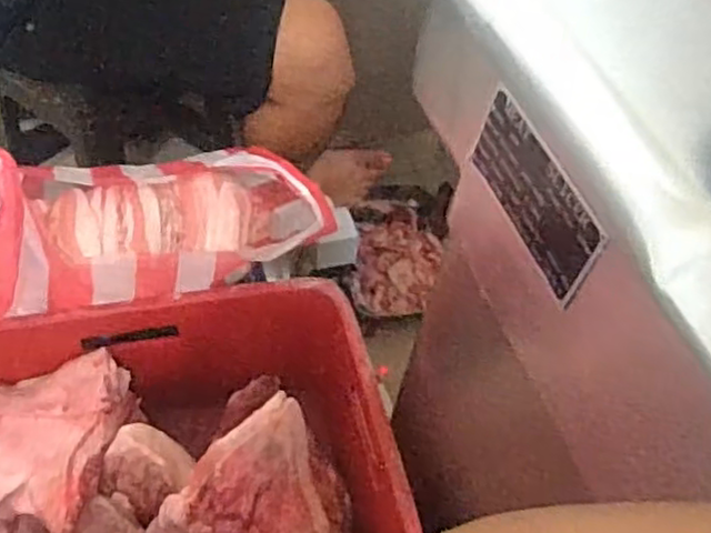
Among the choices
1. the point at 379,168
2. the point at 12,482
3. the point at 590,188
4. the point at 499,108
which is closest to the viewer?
the point at 590,188

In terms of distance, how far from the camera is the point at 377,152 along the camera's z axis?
1359 millimetres

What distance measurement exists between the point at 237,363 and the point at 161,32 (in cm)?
57.2

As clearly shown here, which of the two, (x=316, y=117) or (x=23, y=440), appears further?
(x=316, y=117)

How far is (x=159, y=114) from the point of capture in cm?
122.3

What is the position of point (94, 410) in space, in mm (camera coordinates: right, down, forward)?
(-293, 162, 804)

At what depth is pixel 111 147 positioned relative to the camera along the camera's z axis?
1.192 m

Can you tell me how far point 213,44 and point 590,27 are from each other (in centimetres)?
83.4

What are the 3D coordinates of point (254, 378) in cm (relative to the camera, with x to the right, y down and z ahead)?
(-13.0, 14.3, 94.0)

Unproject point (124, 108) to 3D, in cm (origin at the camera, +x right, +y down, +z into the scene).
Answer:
(-38.1, -26.2, 117.9)

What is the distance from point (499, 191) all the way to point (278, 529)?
42.9 centimetres

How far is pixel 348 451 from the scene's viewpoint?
3.085ft

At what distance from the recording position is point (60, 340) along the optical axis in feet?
2.921

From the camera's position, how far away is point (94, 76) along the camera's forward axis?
112.5 cm

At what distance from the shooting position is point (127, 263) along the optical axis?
0.798 meters

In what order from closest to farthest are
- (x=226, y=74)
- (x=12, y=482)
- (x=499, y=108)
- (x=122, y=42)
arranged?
(x=499, y=108) < (x=12, y=482) < (x=122, y=42) < (x=226, y=74)

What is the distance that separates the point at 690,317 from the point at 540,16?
0.767 ft

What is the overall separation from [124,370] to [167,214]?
0.660 ft

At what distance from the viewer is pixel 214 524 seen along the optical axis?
71.3 centimetres

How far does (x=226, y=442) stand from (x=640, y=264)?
0.461m

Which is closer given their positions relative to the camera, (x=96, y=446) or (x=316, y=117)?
(x=96, y=446)

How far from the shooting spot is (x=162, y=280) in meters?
0.866

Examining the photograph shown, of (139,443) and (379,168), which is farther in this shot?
(379,168)
